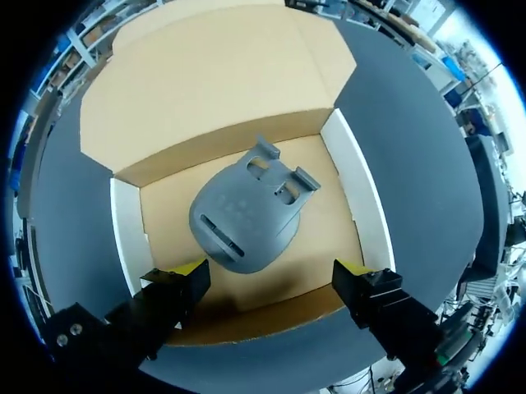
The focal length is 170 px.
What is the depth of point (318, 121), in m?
0.15
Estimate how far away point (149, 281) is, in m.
0.06
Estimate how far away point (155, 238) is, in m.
0.14
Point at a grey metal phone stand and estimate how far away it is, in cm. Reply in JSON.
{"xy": [247, 217], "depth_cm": 14.4}
